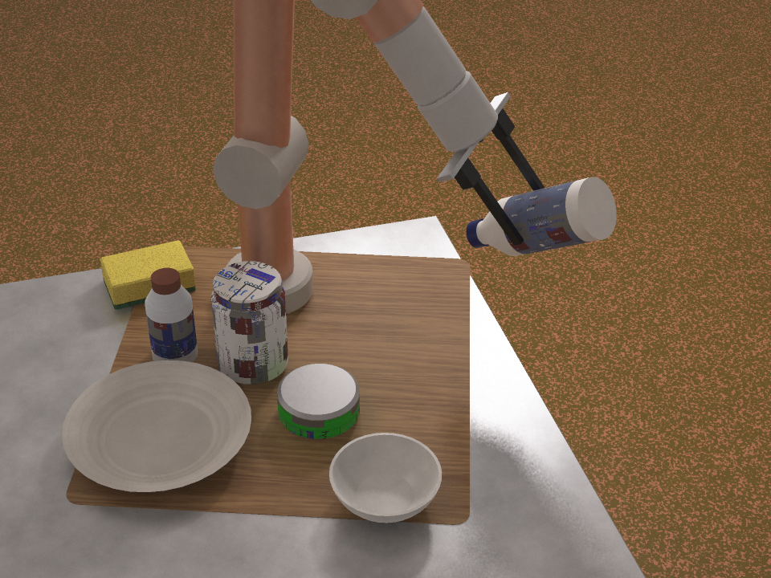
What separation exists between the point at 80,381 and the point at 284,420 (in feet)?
0.774

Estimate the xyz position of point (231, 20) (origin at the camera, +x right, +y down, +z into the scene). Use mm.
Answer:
(-441, -770, 3340)

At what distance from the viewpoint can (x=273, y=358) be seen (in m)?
1.233

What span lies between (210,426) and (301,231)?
1.350m

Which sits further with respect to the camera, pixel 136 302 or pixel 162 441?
pixel 136 302

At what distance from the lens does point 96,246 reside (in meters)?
2.463

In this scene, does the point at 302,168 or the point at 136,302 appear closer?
the point at 136,302

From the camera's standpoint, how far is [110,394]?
121.4cm

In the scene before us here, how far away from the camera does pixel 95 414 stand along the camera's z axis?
1.194 meters

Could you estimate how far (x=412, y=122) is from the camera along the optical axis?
9.499ft

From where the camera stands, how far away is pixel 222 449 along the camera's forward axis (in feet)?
3.799

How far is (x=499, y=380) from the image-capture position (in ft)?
4.142

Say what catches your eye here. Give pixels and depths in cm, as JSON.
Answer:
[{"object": "jar", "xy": [250, 322], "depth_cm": 119.1}, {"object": "plate", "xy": [157, 425], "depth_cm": 119.4}]

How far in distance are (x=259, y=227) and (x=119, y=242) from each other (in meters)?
1.265

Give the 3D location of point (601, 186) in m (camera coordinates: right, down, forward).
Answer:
(0.215, -0.102, 1.160)

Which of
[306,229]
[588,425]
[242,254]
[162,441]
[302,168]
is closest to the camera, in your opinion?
[162,441]

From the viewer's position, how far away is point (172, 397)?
1.226 meters

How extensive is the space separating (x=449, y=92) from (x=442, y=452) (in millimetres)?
358
